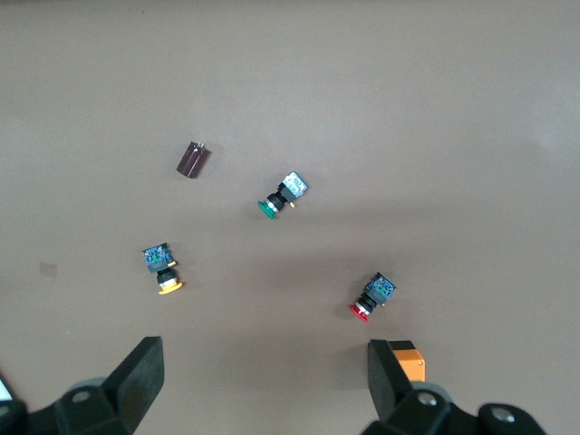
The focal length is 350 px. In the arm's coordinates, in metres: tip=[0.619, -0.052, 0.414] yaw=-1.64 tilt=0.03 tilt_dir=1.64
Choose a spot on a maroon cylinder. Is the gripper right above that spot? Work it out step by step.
Maroon cylinder: at (196, 154)
Spot straight below the gripper: (290, 224)
Error right in the image ≈ -0.142 m
Error up in the image ≈ 0.114 m
Image right, in the arm's axes = (cos(yaw), sin(yaw)) = (cos(-1.64), sin(-1.64)) = (-0.069, -0.998)
Image up, in the arm's axes = (-sin(yaw), cos(yaw)) = (0.998, -0.069)
Move = error right × image right + error up × image up = -0.142 × (-0.069, -0.998) + 0.114 × (0.998, -0.069) = (0.124, 0.134) m
Target = tip + move = (0.619, -0.052) + (0.124, 0.134) = (0.743, 0.082) m
Length of the move = √(0.124² + 0.134²) = 0.183 m
Lined up (within 0.02 m)? 0.183 ≥ 0.02, so no
